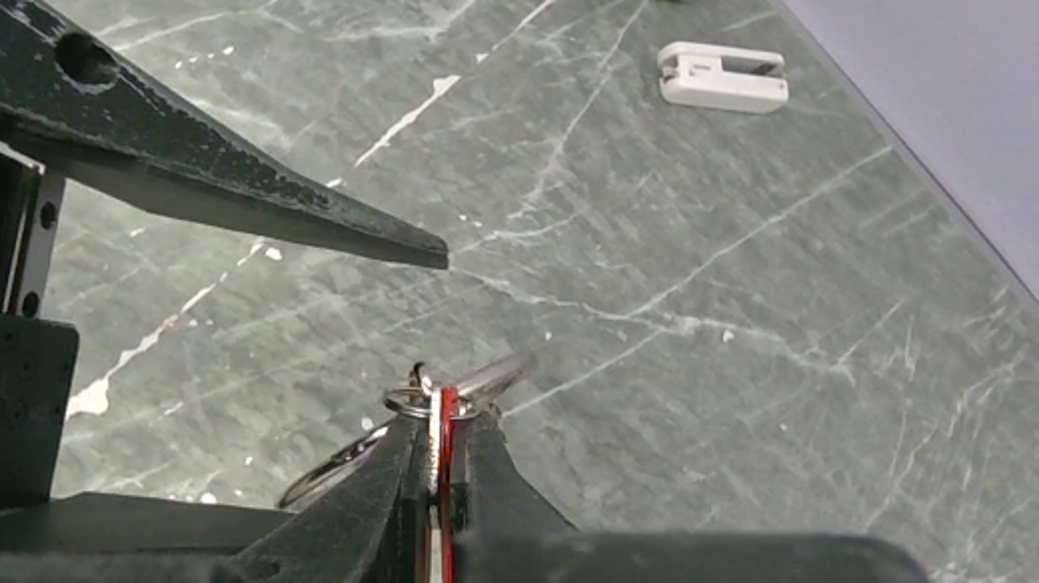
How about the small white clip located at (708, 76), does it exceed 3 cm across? yes
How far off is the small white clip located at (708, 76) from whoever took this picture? 56.3 cm
